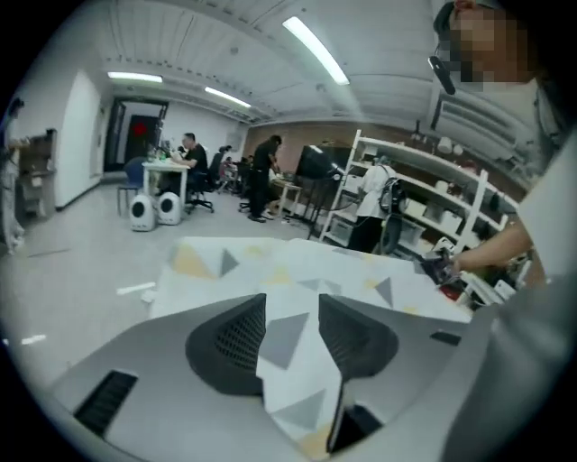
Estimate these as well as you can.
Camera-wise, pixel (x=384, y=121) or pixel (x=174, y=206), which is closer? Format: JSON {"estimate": "pixel (x=174, y=206)"}
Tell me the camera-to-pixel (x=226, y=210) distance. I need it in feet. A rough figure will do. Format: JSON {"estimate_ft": 8}
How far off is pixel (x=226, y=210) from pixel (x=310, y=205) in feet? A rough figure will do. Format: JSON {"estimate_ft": 6}
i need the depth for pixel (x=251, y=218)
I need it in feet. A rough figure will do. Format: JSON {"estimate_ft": 8}
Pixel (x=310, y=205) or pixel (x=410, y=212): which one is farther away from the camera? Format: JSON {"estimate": "pixel (x=310, y=205)"}
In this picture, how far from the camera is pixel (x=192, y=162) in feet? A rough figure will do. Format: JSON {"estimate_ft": 5}
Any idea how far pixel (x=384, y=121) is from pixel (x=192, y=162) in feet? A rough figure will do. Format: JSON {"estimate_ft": 11}
